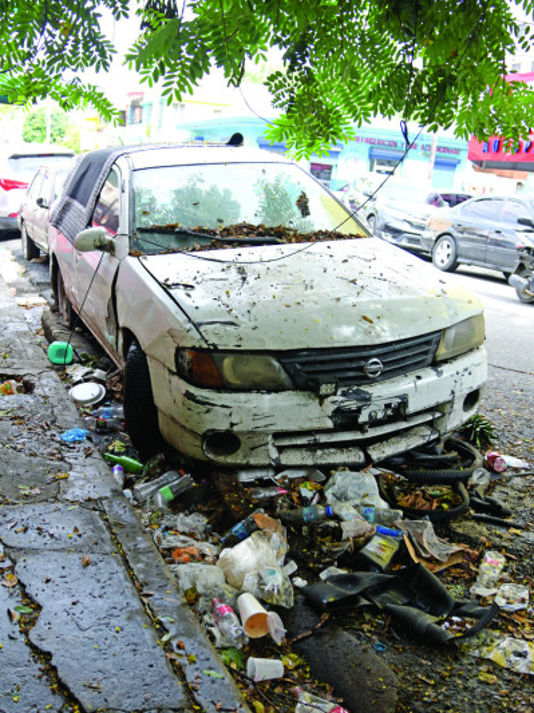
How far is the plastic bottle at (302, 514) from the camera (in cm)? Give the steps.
Endpoints: (279, 518), (332, 510)
Actual span ≈ 25.1 cm
Apparent span = sqrt((332 - 279)^2 + (518 - 510)^2) = 54 px
Focal length ≈ 740 px
Distance = focal length * actual span / apparent span = 740 * 25.1 / 54 = 344.0 cm
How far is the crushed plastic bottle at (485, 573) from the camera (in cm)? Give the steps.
Endpoints: (499, 552), (481, 596)
Actual span ≈ 20.3 cm
Apparent span = sqrt((499 - 481)^2 + (596 - 552)^2) = 48 px
Distance = focal length * actual span / apparent span = 740 * 20.3 / 48 = 313.0 cm
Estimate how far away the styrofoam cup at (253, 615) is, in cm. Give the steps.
Endpoints: (247, 592), (259, 637)
Actual span ≈ 17.5 cm
Apparent span = sqrt((259 - 247)^2 + (637 - 592)^2) = 47 px
Distance = focal length * actual span / apparent span = 740 * 17.5 / 47 = 275.5 cm
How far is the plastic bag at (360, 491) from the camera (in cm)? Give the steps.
Endpoints: (326, 500), (388, 505)
Actual span ≈ 30.7 cm
Apparent span = sqrt((388 - 326)^2 + (505 - 500)^2) = 62 px
Distance = focal length * actual span / apparent span = 740 * 30.7 / 62 = 366.4 cm
